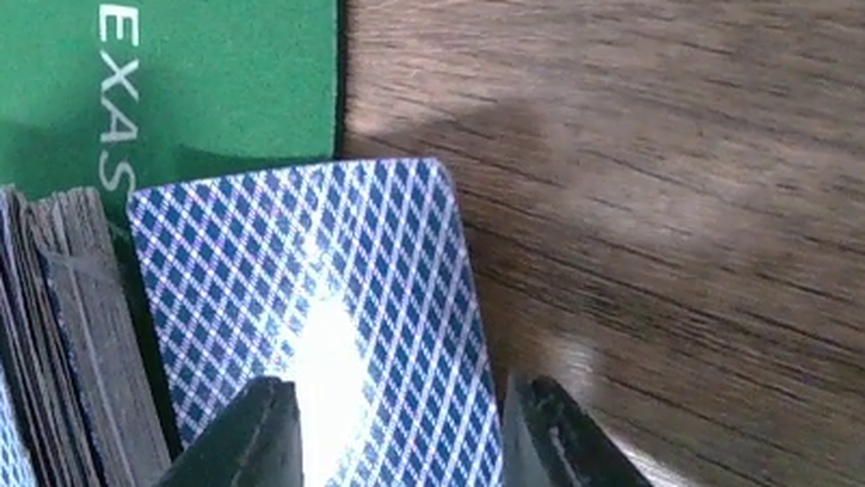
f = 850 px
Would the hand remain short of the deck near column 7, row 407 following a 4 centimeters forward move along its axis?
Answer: No.
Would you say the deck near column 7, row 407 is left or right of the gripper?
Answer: left
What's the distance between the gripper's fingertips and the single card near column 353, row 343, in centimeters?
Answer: 1.9
